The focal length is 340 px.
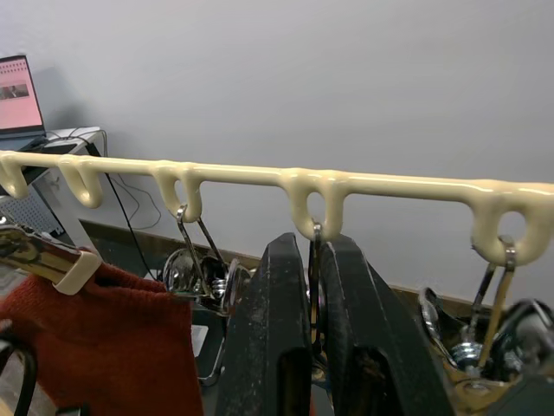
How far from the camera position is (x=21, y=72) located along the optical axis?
3.143 ft

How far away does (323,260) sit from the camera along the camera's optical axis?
0.280 ft

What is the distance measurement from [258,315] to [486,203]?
57mm

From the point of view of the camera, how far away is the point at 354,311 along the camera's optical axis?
2.51 inches

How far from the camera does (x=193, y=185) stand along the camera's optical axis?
0.10m

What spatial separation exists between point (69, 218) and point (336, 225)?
1077 millimetres

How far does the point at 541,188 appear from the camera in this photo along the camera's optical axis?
77 mm

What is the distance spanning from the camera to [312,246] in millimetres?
92

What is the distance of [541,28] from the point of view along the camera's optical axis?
563 millimetres

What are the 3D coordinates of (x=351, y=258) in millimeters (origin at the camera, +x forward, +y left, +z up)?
(79, -17, -12)

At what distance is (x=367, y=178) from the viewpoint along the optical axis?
88 millimetres

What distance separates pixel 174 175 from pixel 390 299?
69 mm

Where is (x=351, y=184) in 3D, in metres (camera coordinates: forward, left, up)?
(0.088, -0.019, 0.006)

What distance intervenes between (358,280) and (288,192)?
0.03 metres

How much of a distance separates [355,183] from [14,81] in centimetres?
122.9

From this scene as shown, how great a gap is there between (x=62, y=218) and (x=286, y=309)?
1088 mm

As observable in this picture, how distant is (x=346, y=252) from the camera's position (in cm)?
8.1

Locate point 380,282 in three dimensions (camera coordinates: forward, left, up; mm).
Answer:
(72, -22, -16)
